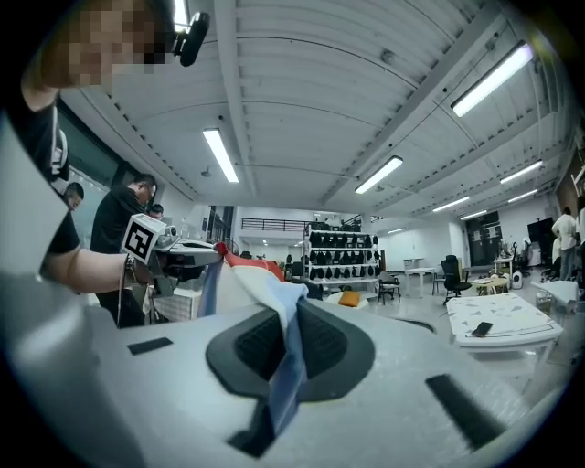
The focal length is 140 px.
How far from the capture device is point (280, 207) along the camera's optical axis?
3923 mm

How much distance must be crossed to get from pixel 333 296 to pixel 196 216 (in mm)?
4582

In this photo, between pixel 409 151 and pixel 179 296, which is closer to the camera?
pixel 179 296

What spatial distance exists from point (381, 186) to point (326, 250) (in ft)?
6.217

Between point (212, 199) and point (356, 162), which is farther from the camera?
point (212, 199)

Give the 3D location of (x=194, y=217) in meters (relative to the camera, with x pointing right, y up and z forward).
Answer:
(-3.106, 0.395, 3.720)

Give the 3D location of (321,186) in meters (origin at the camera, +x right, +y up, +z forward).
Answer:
(0.672, 1.090, 3.296)

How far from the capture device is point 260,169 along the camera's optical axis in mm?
2654

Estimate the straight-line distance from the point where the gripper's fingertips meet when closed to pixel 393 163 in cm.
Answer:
241.7

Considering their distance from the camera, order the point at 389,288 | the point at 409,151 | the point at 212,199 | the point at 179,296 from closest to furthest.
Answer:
1. the point at 179,296
2. the point at 409,151
3. the point at 389,288
4. the point at 212,199

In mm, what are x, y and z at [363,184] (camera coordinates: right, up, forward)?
(1322, 874, 2403)

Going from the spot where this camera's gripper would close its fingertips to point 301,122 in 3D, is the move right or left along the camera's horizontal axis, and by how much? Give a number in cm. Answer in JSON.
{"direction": "right", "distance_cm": 10.0}

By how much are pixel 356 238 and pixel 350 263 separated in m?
0.694

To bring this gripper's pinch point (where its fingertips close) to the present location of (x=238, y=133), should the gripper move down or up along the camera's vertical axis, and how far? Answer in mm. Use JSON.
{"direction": "up", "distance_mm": 1309}

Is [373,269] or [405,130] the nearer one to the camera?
[405,130]

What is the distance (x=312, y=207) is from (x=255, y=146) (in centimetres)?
244.1

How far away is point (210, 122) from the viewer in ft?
4.715

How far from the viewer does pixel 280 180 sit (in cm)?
307.6

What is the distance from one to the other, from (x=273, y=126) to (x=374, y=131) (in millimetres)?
1448

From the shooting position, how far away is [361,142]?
1830 mm

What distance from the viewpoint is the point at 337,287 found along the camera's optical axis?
11.529ft

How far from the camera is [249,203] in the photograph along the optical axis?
3.819 m

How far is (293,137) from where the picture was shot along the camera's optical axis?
185.6cm

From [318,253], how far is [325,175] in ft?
5.957

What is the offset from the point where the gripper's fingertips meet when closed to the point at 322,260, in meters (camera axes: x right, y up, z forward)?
(0.684, -0.680, 3.142)

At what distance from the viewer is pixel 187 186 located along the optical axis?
309.1 cm

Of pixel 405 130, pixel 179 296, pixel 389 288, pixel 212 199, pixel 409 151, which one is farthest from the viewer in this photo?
pixel 212 199
